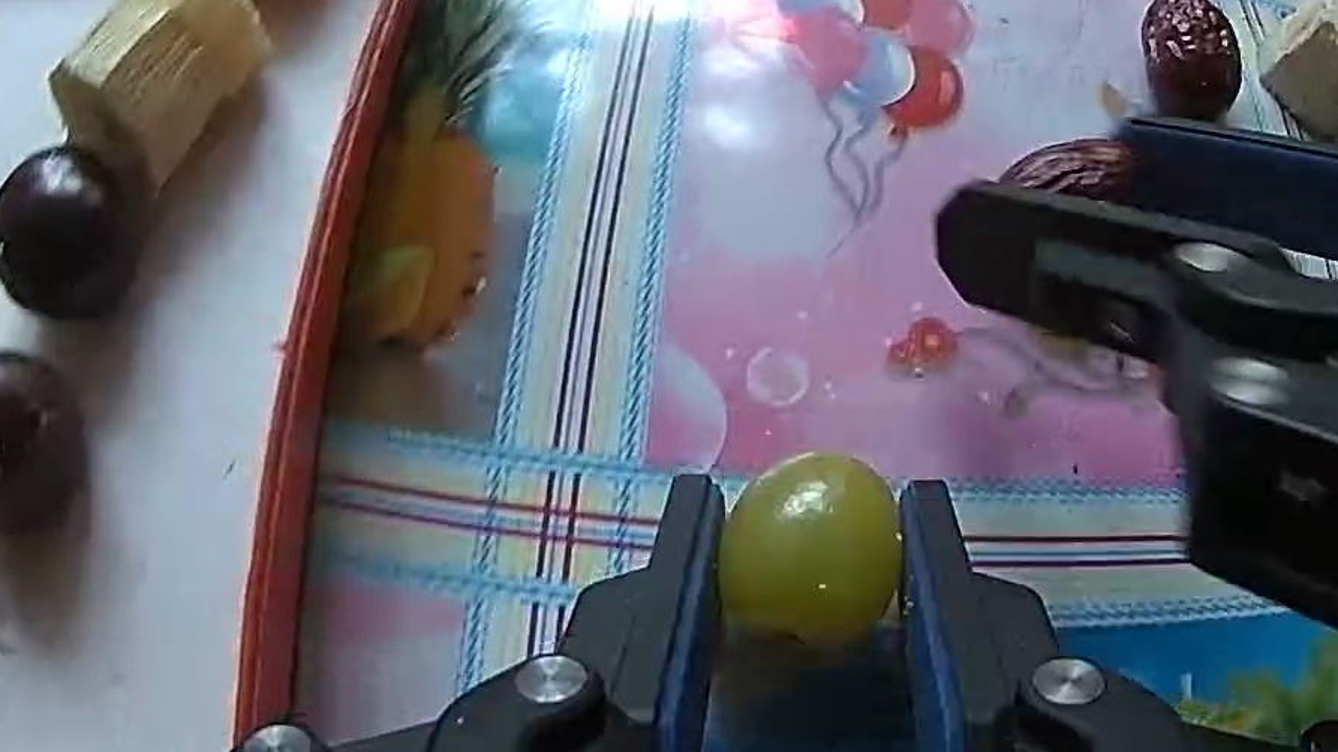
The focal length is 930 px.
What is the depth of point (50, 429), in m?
0.098
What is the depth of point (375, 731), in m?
0.105
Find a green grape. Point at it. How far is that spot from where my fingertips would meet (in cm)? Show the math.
Where the fingertips would meet: pixel (808, 509), depth: about 13.1 cm
Green grape: pixel (806, 541), depth: about 10.8 cm
Forward = object depth - fingertip depth = 10.8 - 13.1 = -2.3 cm
Right of the fingertips: about 0.0 cm
Down from the fingertips: about -0.2 cm
Straight-line distance = sqrt(forward^2 + right^2 + down^2) = sqrt((-2.3)^2 + 0.0^2 + (-0.2)^2) = 2.3 cm
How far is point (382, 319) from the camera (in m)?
0.136
